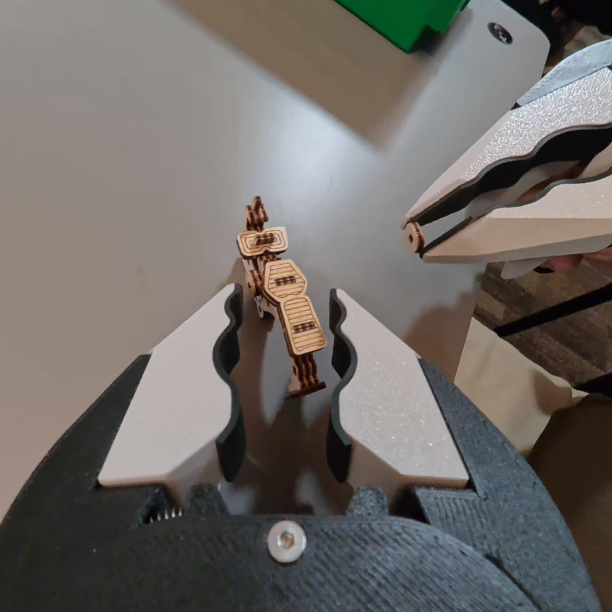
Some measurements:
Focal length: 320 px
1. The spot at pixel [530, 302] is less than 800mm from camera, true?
nope
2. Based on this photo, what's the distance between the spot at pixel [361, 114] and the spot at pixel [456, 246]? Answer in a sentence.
The estimated distance from the spot at pixel [456, 246] to the spot at pixel [361, 114] is 181mm.
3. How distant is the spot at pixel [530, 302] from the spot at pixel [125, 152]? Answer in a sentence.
The 3D distance between the spot at pixel [125, 152] and the spot at pixel [530, 302] comes to 1539mm.
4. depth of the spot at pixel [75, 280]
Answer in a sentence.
Measured from the camera, the spot at pixel [75, 280] is 145mm away.
